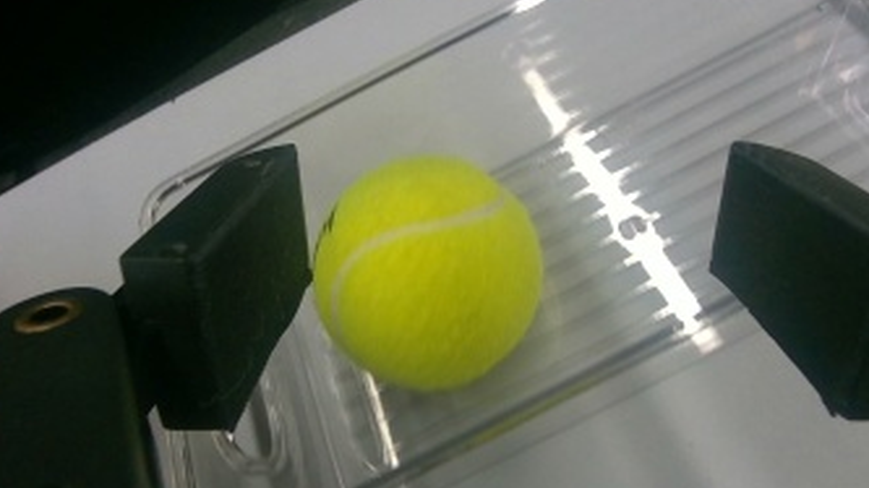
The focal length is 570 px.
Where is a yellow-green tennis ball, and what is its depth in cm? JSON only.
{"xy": [429, 251], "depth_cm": 14.1}
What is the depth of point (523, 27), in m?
0.257
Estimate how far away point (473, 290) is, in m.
0.141
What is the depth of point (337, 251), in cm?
14.8
